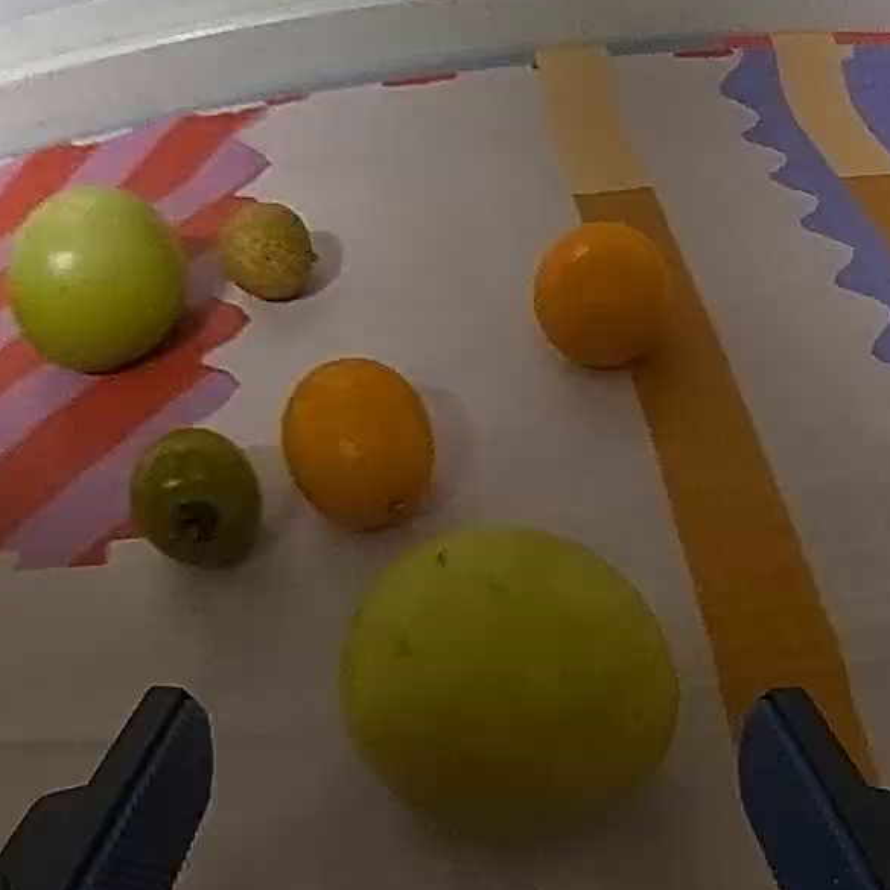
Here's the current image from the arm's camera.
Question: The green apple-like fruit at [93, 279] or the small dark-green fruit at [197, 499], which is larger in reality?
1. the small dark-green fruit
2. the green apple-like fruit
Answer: 2

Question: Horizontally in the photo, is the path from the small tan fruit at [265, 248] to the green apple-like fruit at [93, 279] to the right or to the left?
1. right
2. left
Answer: 2

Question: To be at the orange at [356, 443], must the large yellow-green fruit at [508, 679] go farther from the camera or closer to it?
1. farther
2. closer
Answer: 1

